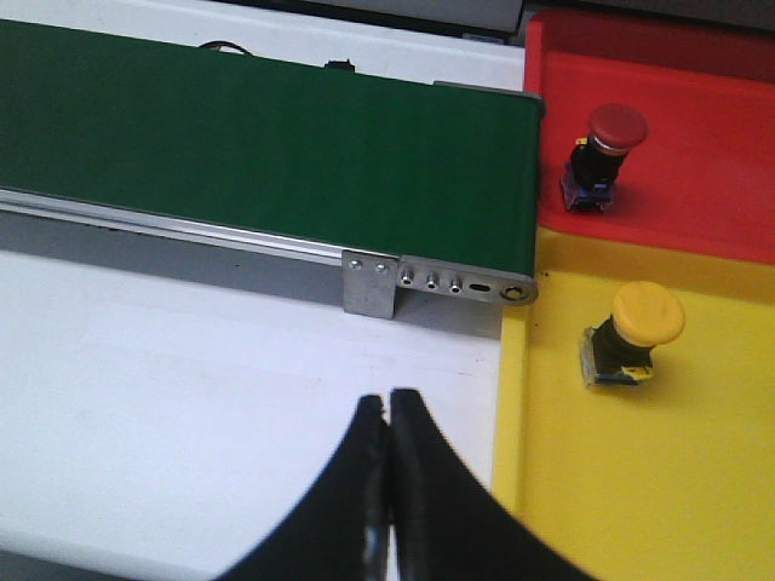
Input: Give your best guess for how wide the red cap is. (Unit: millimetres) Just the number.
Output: 36
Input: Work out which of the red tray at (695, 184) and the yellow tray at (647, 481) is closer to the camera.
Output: yellow tray
